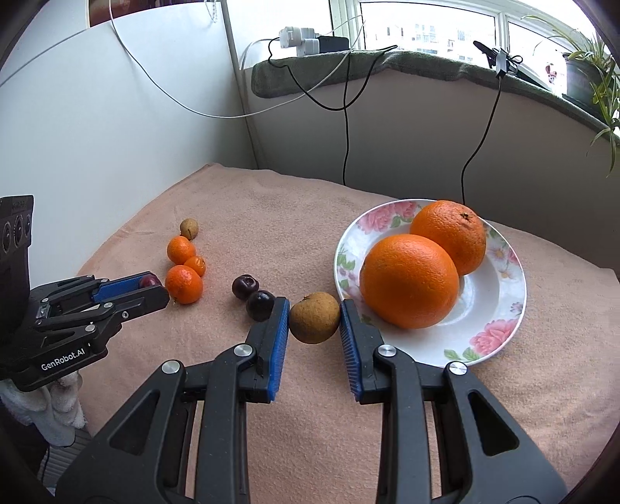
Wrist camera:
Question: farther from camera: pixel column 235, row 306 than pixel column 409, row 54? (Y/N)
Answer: N.

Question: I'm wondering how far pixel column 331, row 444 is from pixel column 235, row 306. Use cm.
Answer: Approximately 14.7 cm.

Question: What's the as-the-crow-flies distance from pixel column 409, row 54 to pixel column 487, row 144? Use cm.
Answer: ~19.1 cm

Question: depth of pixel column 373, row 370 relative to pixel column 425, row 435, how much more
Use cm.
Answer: 3.2 cm.

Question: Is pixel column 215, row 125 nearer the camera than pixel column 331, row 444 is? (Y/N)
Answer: N.

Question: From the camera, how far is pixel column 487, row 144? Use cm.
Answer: The camera is 28.5 cm from pixel column 487, row 144.

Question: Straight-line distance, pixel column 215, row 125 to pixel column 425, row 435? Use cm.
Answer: Straight line: 56.8 cm.

